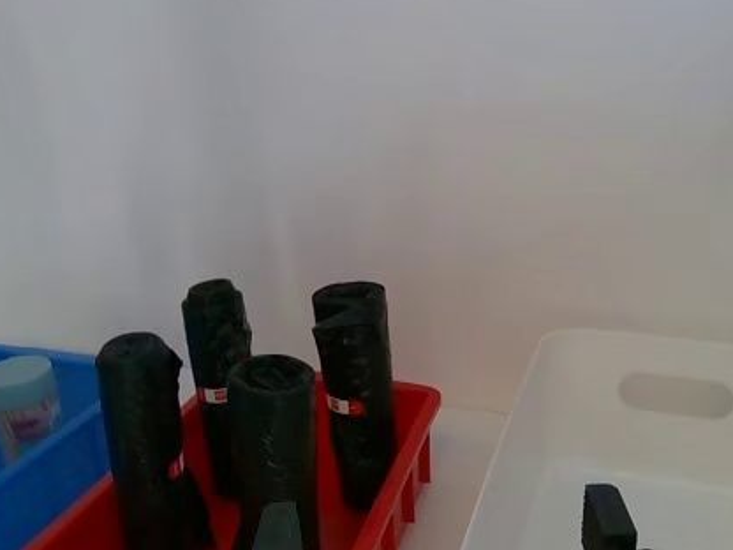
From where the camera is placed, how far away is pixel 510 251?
55.4 centimetres

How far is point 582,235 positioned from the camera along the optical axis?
528 millimetres

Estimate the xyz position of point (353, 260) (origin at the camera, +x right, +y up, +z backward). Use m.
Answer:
(-0.011, 0.013, -0.609)

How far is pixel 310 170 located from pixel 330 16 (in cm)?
12.3

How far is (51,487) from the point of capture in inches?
18.68

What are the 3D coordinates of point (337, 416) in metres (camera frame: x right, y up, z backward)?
(-0.019, -0.094, -0.460)

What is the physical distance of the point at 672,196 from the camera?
49.5 cm

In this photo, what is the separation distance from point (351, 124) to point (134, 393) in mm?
289

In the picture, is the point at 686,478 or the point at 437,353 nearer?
the point at 686,478

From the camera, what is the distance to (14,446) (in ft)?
1.769

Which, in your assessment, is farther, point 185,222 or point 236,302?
point 185,222

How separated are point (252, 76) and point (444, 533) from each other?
387 millimetres

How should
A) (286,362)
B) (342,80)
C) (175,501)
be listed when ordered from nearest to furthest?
(286,362) → (175,501) → (342,80)

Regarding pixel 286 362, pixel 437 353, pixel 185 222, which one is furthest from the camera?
pixel 185 222

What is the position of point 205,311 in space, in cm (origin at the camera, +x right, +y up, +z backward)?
(-10.3, -2.4, -45.8)

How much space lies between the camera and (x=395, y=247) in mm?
590

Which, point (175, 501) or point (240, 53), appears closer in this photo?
point (175, 501)

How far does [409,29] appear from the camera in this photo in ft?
1.721

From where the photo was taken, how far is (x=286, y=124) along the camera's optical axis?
58.7cm

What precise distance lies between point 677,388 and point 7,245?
0.652m

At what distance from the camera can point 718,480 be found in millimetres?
471

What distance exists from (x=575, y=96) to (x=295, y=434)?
0.320m

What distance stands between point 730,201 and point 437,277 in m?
0.234
